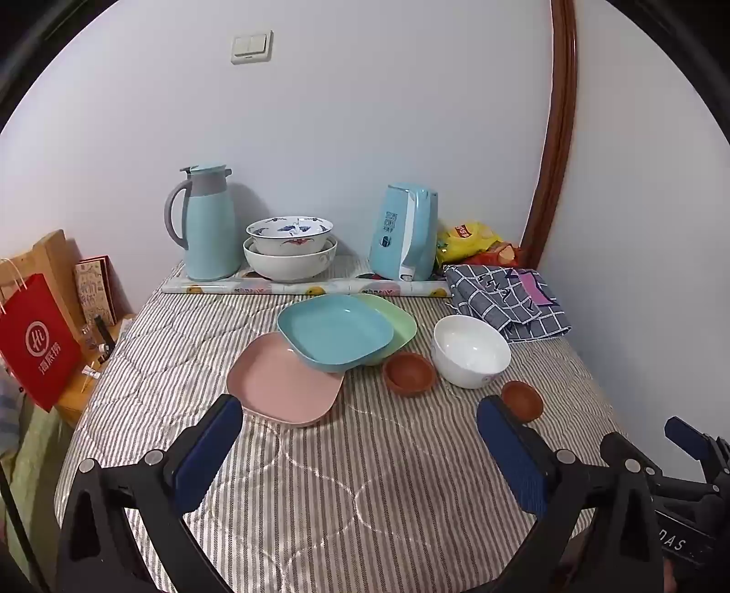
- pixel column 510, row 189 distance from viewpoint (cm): 64.7
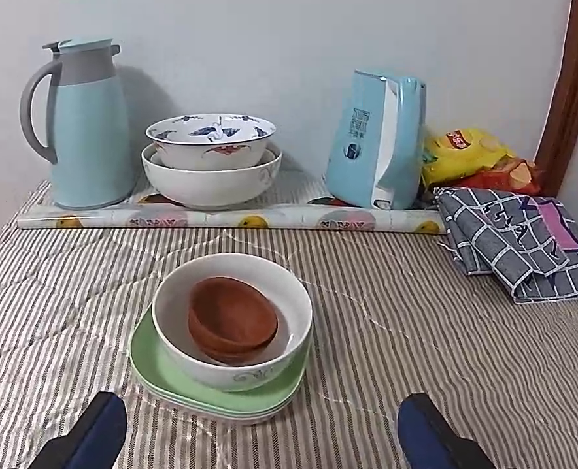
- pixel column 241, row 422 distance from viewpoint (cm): 28.8
